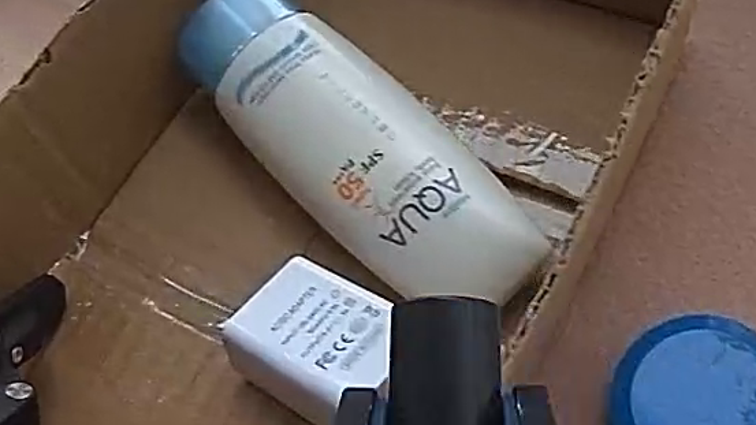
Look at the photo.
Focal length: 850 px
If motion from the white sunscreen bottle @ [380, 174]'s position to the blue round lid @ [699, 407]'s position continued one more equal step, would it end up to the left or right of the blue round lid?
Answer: right
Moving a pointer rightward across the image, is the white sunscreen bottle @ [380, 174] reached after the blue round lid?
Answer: no
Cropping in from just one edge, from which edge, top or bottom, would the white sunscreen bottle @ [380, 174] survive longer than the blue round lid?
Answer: bottom
